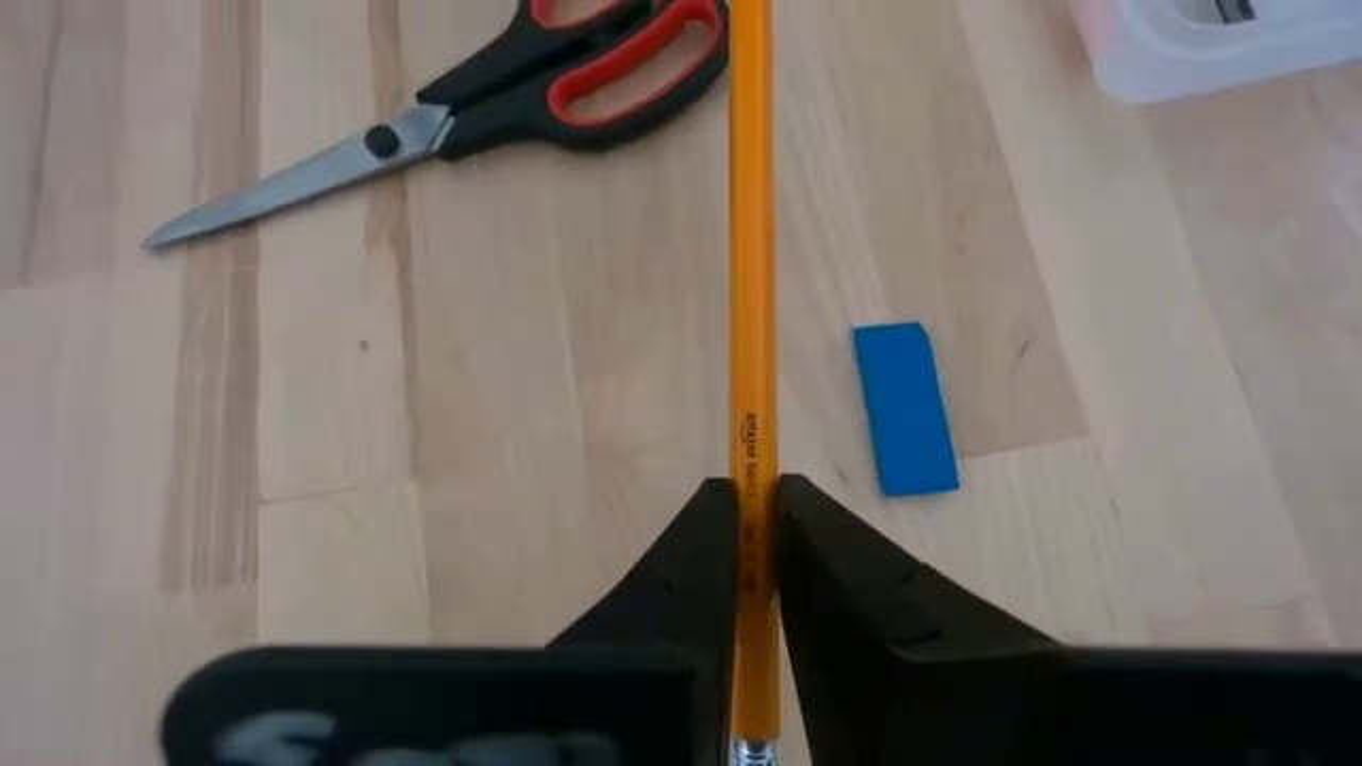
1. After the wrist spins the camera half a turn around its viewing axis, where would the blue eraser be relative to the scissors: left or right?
left
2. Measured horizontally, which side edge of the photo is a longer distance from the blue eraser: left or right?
left
